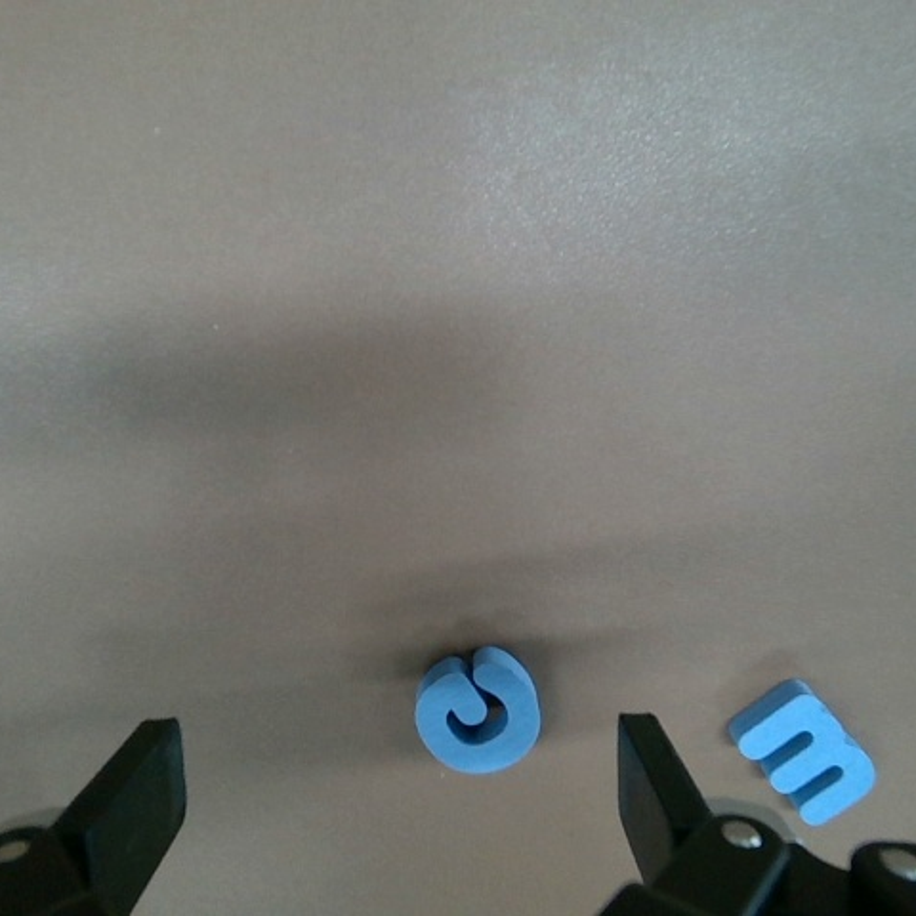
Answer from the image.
Projected onto the approach axis, the distance from the fingertips to the M-shaped blue letter at column 804, row 750 comes to 25 mm.
To line up with the M-shaped blue letter at column 804, row 750, the gripper must shift right.
Projected onto the approach axis, the distance from the fingertips to the round blue letter at column 479, row 710 comes to 25 mm.
To bring the tool in line with the round blue letter at column 479, row 710, nudge it right.
Relative to where the jaws point in the wrist view, the M-shaped blue letter at column 804, row 750 is 19 mm down.
